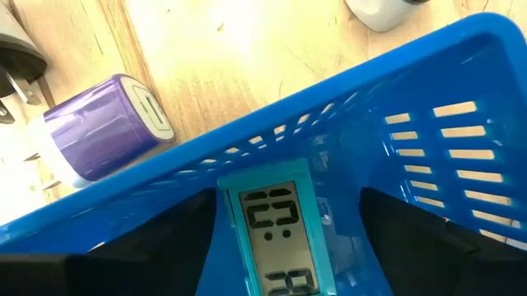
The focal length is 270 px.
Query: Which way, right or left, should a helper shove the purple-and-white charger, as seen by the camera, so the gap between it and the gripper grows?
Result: left
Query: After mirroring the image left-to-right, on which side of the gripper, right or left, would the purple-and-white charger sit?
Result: right
